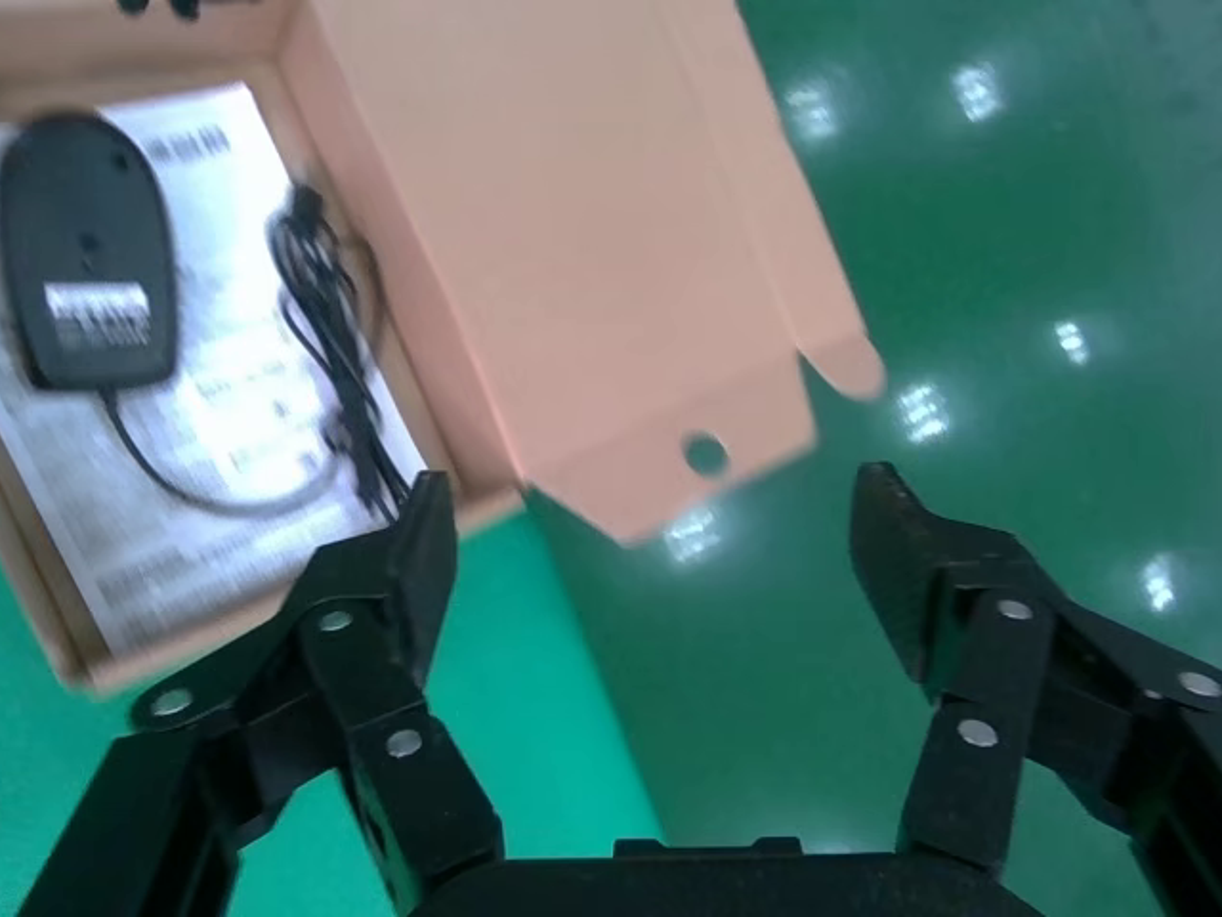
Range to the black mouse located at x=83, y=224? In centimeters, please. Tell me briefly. Looks like 32.7 centimeters.
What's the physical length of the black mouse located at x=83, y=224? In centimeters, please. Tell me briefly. Roughly 11.2 centimeters.
